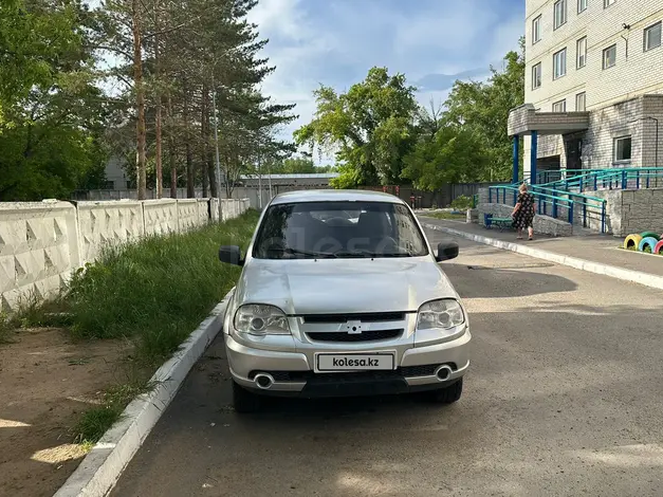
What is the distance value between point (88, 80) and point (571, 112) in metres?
19.9

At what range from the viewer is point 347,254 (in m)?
4.74

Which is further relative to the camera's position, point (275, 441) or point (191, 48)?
point (191, 48)

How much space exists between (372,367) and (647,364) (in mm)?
3034

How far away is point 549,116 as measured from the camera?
24.8 metres

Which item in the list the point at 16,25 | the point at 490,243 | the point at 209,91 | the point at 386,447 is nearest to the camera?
the point at 386,447

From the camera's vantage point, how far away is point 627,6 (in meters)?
23.9

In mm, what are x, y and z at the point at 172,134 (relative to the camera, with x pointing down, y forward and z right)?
(-6563, 33186, -9137)

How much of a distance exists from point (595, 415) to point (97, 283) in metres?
6.44

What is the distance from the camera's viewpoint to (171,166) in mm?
43702

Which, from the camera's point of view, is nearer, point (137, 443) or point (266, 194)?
point (137, 443)

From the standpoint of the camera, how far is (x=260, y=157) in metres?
48.0

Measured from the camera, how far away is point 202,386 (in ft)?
16.1

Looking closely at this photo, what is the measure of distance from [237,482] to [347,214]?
2608 millimetres

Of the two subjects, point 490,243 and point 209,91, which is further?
point 209,91

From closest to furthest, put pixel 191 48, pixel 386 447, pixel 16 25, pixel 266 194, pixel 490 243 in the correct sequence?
pixel 386 447, pixel 16 25, pixel 490 243, pixel 191 48, pixel 266 194

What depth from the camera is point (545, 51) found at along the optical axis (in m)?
32.0

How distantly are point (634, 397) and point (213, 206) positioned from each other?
76.7 feet

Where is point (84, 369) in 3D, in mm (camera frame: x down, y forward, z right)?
(1050, 5017, -2141)

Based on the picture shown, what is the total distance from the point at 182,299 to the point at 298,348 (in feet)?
12.6

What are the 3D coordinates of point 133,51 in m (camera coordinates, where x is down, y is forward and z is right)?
(-8.37, 24.46, -8.37)

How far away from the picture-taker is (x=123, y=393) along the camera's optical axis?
4.23m

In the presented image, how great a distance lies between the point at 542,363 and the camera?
525 centimetres
